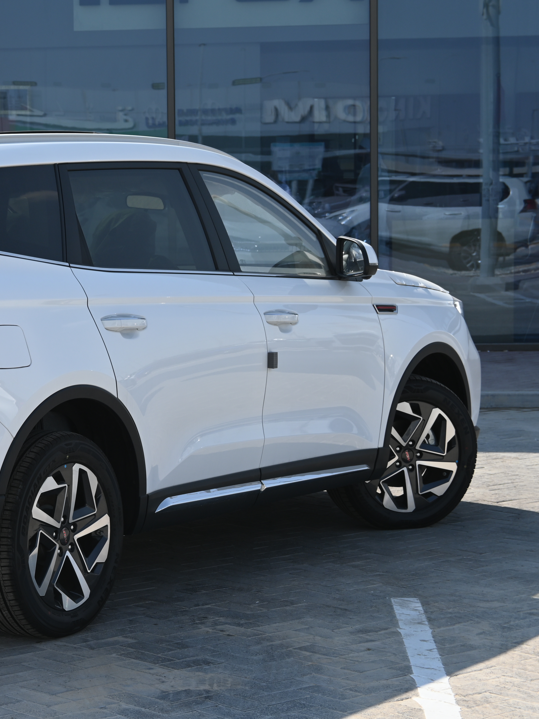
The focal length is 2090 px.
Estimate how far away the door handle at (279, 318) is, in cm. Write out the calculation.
Opposite edges: (264, 317), (298, 317)
Actual span ~ 13.3 cm
Span in pixels = 298 - 264 = 34 px
Depth = focal length * actual span / span in pixels = 2090 * 13.3 / 34 = 817.6 cm
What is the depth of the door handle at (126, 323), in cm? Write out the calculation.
Opposite edges: (102, 324), (147, 322)
Actual span ~ 15.7 cm
Span in pixels = sqrt((147 - 102)**2 + (324 - 322)**2) = 45 px
Depth = focal length * actual span / span in pixels = 2090 * 15.7 / 45 = 729.2 cm
